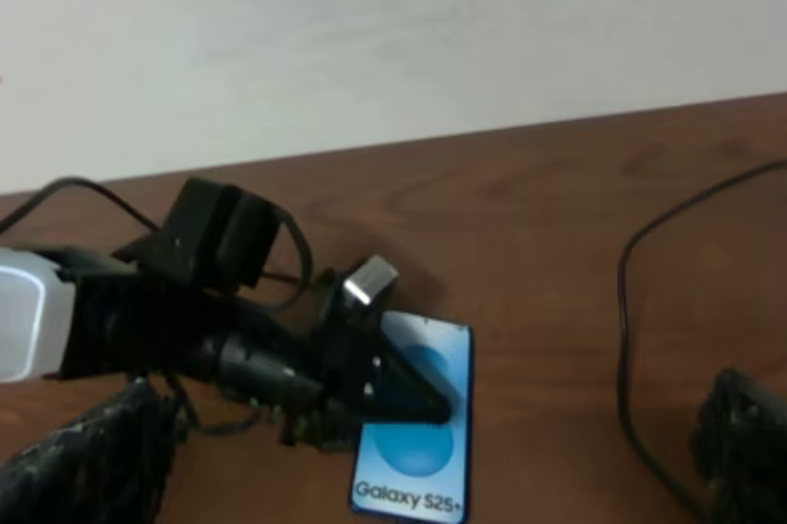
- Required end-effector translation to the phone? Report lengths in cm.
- Looks like 0.5 cm to the left, 26.0 cm down and 25.3 cm forward.
